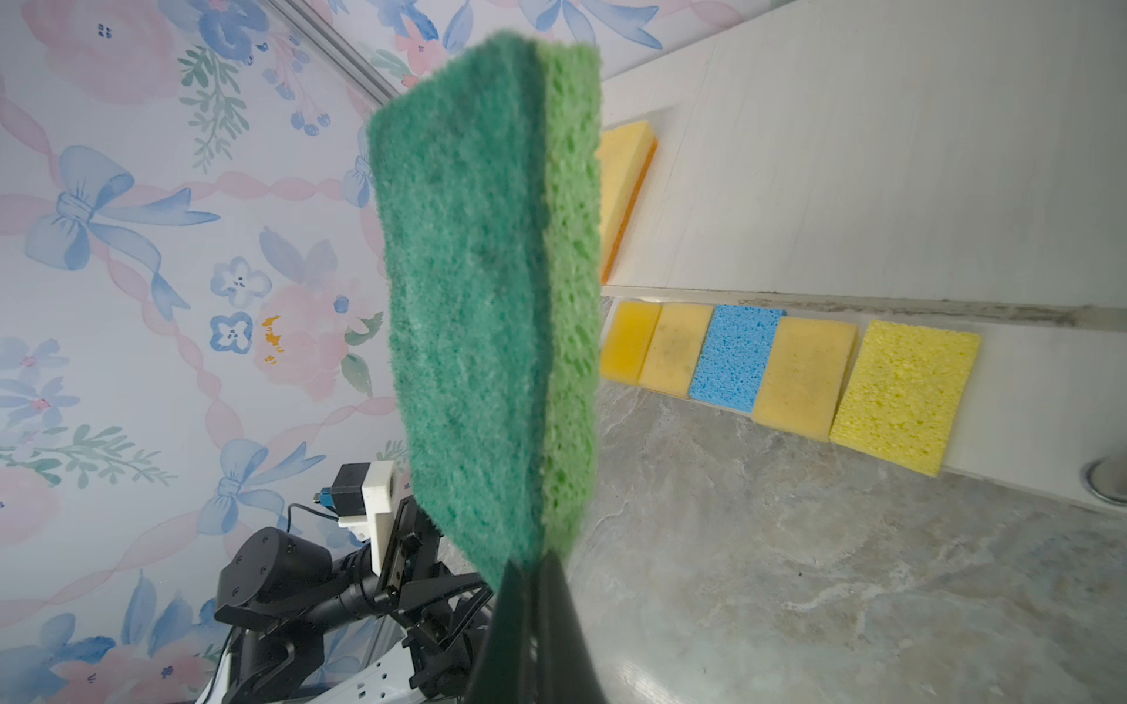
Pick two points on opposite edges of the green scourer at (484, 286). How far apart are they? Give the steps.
Real span ~ 10.9 cm
Edges: (483, 574), (485, 43)
Span in pixels = sqrt((485 - 483)**2 + (574 - 43)**2) = 531 px
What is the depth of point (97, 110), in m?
0.49
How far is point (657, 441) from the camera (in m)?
0.58
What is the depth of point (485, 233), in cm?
7.9
